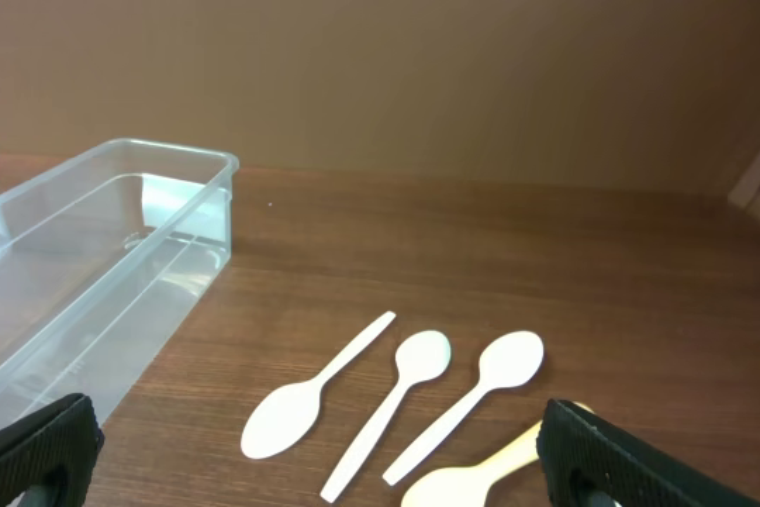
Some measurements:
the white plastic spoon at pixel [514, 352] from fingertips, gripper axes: 5.7 in to the right / 5.5 in down / 8.2 in forward
